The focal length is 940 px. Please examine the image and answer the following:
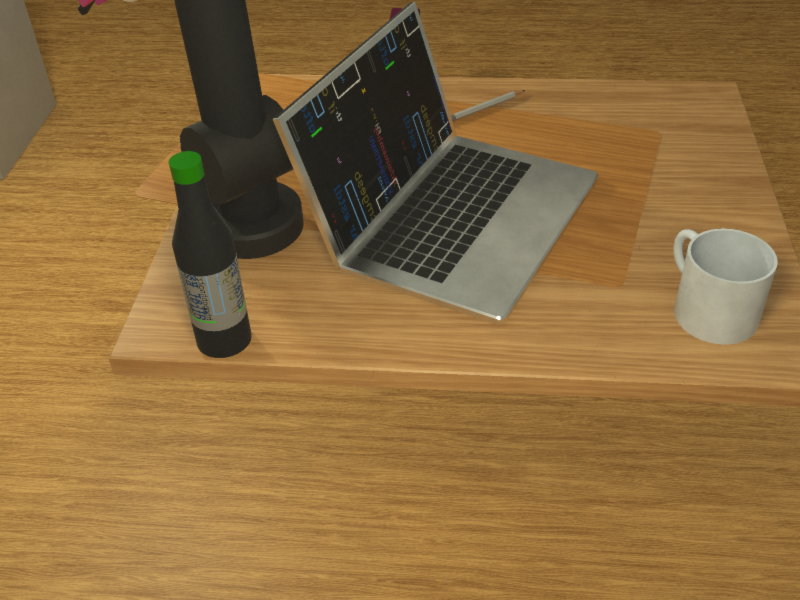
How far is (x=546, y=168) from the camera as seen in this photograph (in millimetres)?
1220

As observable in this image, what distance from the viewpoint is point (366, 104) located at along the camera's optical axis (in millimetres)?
1113

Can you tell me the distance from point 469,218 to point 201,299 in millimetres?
363

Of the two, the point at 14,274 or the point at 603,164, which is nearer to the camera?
the point at 603,164

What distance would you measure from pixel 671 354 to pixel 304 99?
47.9 centimetres

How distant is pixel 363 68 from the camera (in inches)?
43.52

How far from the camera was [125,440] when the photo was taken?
6.355ft

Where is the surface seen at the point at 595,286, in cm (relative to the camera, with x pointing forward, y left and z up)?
(106.4, -22.2, 1.5)

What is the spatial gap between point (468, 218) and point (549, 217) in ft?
0.324

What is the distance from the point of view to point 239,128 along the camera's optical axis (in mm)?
1029

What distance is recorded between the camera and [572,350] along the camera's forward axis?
0.990 m

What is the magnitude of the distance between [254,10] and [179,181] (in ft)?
9.055

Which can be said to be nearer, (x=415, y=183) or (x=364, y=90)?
(x=364, y=90)

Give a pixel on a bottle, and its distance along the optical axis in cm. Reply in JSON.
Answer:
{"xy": [207, 264], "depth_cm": 91.3}

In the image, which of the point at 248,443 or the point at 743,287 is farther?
the point at 248,443

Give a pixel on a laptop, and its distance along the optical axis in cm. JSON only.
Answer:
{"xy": [422, 182], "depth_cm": 120.3}

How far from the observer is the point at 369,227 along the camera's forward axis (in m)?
1.131

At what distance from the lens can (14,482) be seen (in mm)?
1866

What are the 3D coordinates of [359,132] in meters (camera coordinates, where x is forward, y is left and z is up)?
(1.105, 0.048, 0.198)
